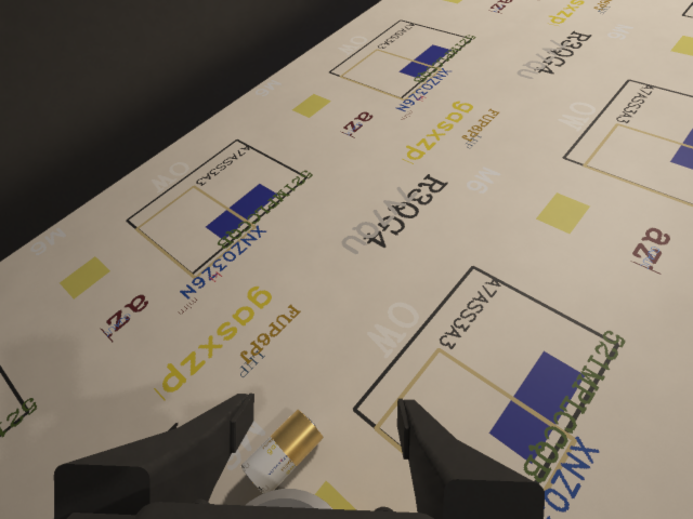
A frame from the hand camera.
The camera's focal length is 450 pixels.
Query: Distance, the point at (437, 277) to the battery located at (282, 452)? Round it.
Result: 19 cm
Query: Distance, the point at (646, 291) to the point at (458, 416)? Round it.
Result: 18 cm
Query: Distance, the point at (651, 208) to the point at (198, 71)? Round it.
Result: 55 cm
Query: Distance, the point at (236, 458) to the point at (34, 157)? Round it.
Result: 42 cm
Query: Farther one, the battery located at (282, 452) or the point at (198, 71)?
Result: the point at (198, 71)
Query: checking depth order, the point at (437, 277) or the point at (458, 416) nearer the camera?
Result: the point at (458, 416)
Query: Give me the range from the camera to the point at (646, 291). Round it.
Result: 35 cm
Query: 100 cm — is the point at (34, 157) closer than that to the camera? (Y/N)
Result: Y
